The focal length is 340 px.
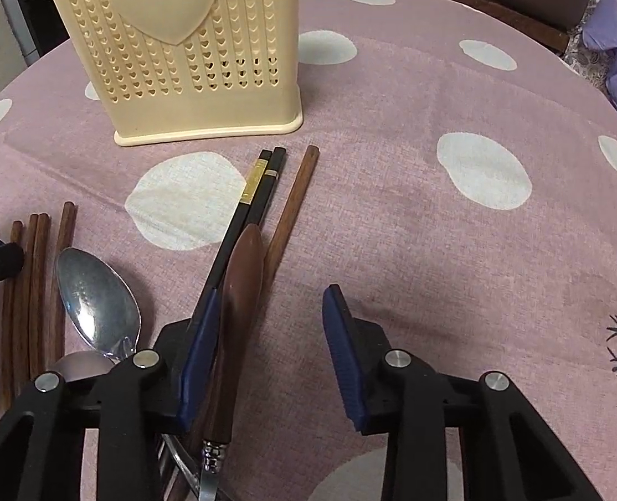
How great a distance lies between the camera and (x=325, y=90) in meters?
0.234

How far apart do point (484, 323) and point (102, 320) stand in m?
0.169

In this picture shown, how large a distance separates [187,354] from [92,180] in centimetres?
16.7

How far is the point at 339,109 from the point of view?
8.74 inches

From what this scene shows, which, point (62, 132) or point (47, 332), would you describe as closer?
point (47, 332)

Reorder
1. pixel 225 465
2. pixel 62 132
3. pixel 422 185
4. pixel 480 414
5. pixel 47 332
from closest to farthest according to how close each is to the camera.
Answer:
pixel 480 414
pixel 225 465
pixel 47 332
pixel 422 185
pixel 62 132

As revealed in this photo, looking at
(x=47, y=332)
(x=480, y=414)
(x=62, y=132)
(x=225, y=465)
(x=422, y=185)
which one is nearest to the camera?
(x=480, y=414)

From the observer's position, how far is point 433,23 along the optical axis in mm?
322

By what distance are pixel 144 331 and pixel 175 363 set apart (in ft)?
0.244

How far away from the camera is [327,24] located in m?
0.305

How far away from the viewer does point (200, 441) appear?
11.4 centimetres

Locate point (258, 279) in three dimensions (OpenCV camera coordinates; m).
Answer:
(-0.021, 0.013, 0.146)

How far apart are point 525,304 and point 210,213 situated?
0.567 feet

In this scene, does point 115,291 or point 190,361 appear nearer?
point 190,361

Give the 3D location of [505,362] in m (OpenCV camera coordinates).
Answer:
(0.092, 0.054, 0.134)

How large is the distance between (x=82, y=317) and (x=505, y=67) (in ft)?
1.321

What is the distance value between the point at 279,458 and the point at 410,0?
20.39 inches

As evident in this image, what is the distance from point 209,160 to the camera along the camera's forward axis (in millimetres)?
192

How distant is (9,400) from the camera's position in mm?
109

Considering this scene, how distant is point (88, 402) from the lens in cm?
6.2

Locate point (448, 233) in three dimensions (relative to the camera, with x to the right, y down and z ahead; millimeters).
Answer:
(74, -7, 170)

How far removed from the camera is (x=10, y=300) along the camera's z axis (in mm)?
136
